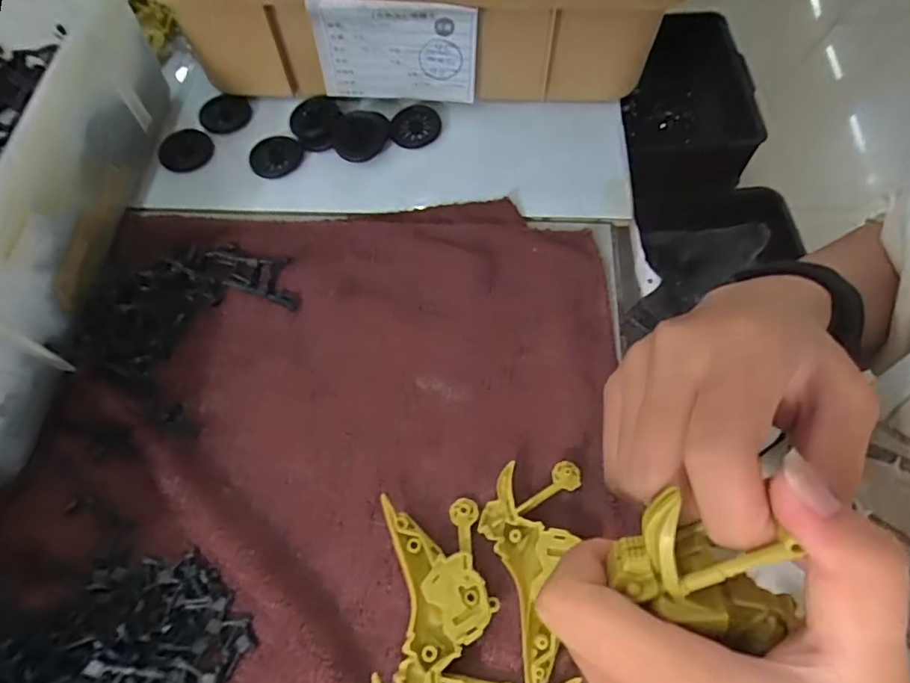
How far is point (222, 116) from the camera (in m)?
0.420
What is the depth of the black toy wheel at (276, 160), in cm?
40.9
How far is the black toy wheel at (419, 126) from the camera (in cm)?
41.7
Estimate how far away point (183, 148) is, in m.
0.406
